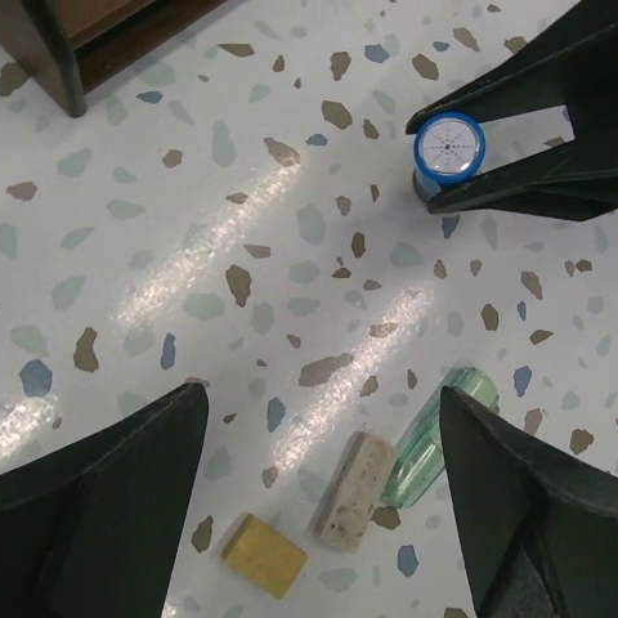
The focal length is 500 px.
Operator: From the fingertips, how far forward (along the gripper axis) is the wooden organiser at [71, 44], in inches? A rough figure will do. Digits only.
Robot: 5
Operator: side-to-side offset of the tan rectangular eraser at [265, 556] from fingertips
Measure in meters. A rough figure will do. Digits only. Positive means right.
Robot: -0.03
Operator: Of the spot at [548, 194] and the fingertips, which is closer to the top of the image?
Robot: the spot at [548, 194]
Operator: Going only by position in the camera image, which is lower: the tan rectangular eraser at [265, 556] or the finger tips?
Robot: the tan rectangular eraser at [265, 556]
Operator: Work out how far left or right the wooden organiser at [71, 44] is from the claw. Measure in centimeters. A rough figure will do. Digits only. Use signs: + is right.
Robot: -10
